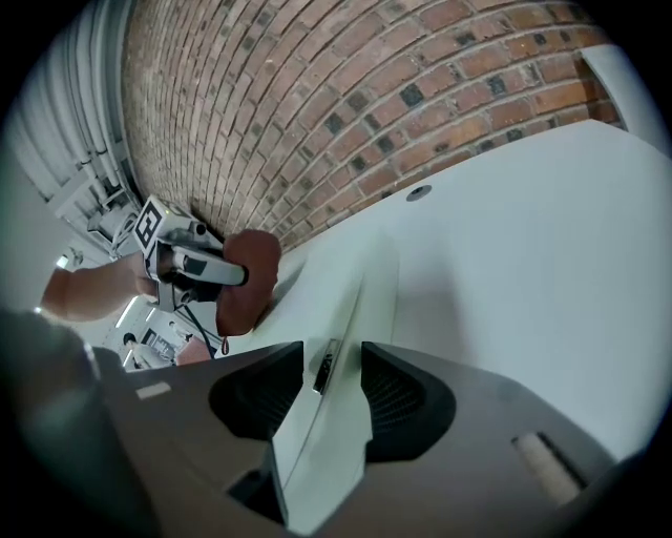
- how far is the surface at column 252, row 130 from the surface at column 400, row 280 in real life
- 23.2 inches
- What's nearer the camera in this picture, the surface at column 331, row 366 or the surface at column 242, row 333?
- The surface at column 331, row 366
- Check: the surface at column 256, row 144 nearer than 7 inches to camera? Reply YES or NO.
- NO
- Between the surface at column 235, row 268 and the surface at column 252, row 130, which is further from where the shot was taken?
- The surface at column 252, row 130
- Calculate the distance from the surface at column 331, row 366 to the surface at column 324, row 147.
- 18.5 inches
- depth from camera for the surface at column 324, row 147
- 14.5 inches
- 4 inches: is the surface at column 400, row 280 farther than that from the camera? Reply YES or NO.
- YES
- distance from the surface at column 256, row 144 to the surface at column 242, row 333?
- 21.5 inches
